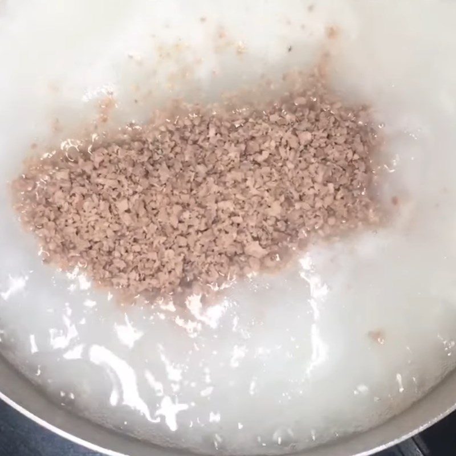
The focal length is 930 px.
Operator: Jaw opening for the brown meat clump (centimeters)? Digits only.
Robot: 8.3
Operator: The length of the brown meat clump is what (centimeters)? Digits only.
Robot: 16.0
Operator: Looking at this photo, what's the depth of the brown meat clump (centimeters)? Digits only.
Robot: 42.3
